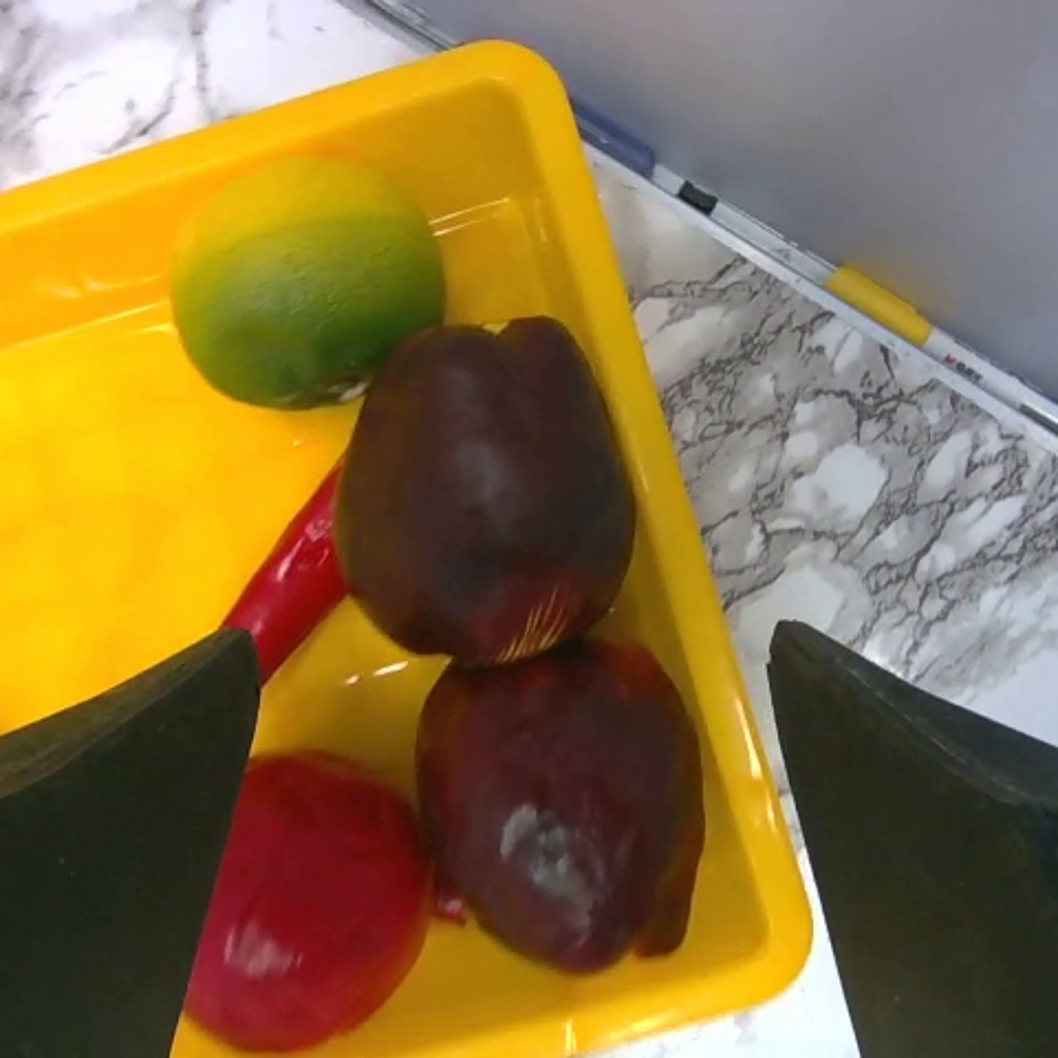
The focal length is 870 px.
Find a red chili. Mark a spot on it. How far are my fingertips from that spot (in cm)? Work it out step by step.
Where the fingertips would meet: at (510, 648), depth ≈ 14.9 cm
Red chili: at (292, 594), depth ≈ 24.9 cm
Ahead = object depth - fingertip depth = 24.9 - 14.9 = 10.0 cm
Right of the fingertips ≈ -6.7 cm
Down from the fingertips ≈ -0.2 cm
Straight-line distance = √(ahead² + right² + down²) = √(10.0² + (-6.7)² + (-0.2)²) = 12.0 cm
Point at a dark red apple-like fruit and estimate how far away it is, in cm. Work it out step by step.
Location: (483, 516)
Edges: (438, 330), (519, 657)
Span in the image = √((519 - 438)² + (657 - 330)²) = 337 px
Physical span ≈ 7.7 cm
Depth = focal length × physical span / span in the image = 870 × 7.7 / 337 = 19.9 cm
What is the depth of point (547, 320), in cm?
20.5
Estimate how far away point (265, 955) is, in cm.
20.0
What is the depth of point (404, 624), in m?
0.206
